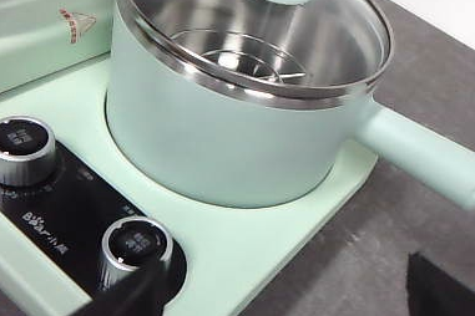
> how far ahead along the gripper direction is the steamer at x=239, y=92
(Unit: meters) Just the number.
0.152
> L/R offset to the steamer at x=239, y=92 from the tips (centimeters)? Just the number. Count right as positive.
-2.2
